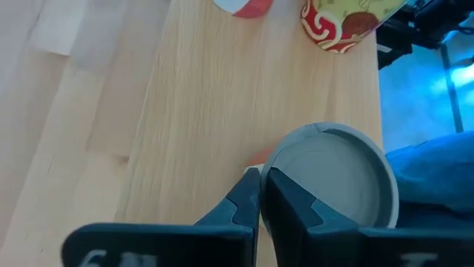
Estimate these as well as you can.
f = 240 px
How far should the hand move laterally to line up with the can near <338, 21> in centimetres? Right 7 cm.
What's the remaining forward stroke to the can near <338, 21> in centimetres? ~11 cm.
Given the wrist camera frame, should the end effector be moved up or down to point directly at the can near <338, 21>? Up.
